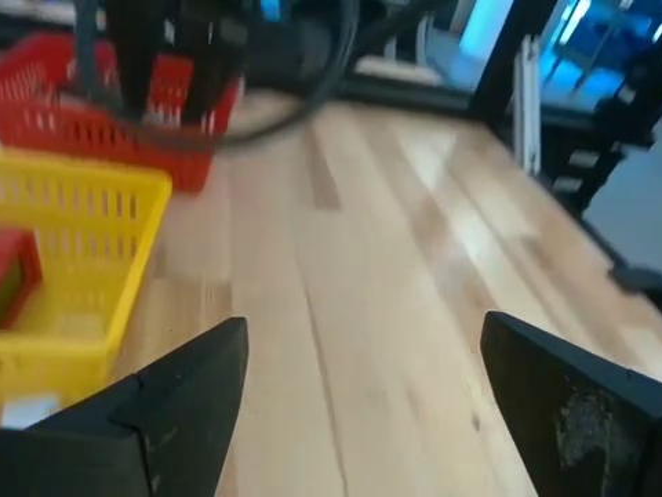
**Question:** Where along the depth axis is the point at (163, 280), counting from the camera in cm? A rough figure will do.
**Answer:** 25 cm.

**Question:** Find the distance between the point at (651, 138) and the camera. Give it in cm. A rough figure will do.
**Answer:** 63 cm.

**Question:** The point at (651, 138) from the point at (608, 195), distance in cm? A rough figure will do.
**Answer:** 227 cm.

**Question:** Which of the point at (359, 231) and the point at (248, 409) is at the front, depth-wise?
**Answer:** The point at (248, 409).

